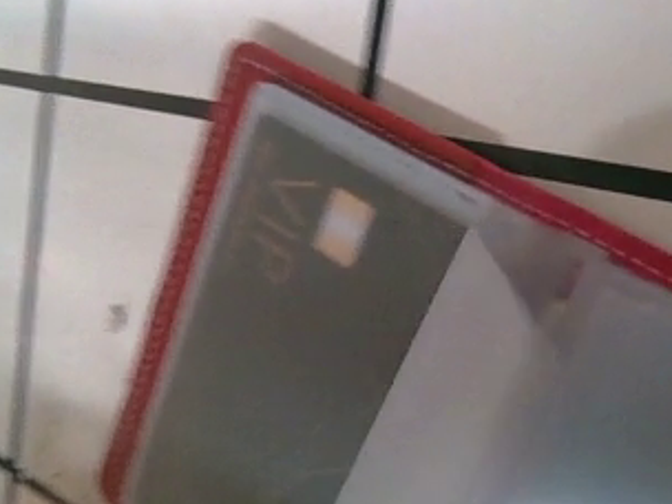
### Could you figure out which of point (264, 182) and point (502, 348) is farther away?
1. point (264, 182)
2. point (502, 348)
1

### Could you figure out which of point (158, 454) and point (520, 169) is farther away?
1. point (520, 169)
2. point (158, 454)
2

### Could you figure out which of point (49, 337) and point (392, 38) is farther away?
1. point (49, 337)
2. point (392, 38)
1

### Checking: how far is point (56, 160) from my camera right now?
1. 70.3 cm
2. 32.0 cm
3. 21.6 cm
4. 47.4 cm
3

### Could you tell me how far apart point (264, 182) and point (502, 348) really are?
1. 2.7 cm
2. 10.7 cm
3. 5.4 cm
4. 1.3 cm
3

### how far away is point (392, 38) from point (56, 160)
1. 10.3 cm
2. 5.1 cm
1

